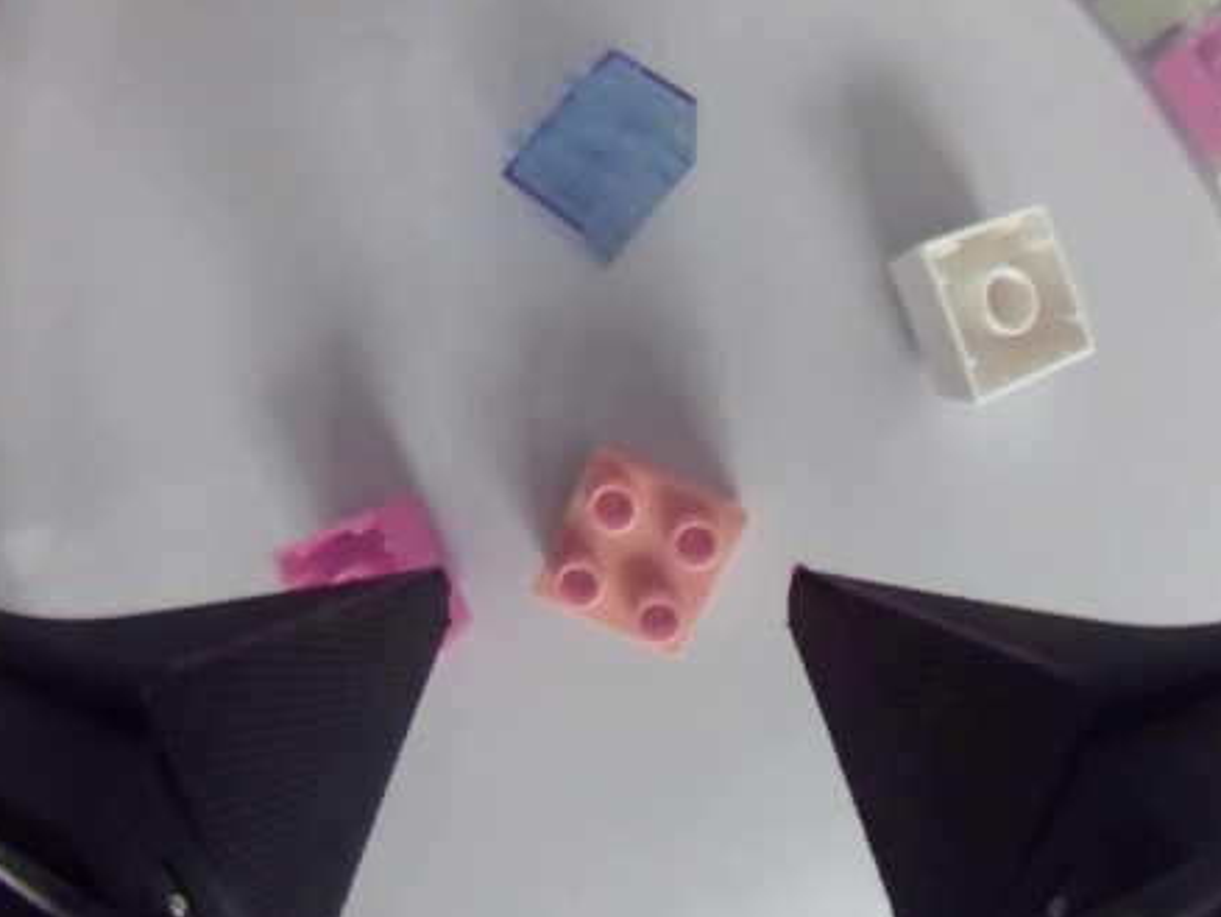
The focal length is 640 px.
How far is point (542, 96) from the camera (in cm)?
13.1
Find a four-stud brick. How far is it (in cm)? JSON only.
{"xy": [639, 553], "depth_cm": 11.4}
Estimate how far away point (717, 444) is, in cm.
13.1
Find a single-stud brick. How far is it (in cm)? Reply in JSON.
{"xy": [996, 302], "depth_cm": 10.6}
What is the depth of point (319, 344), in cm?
13.9
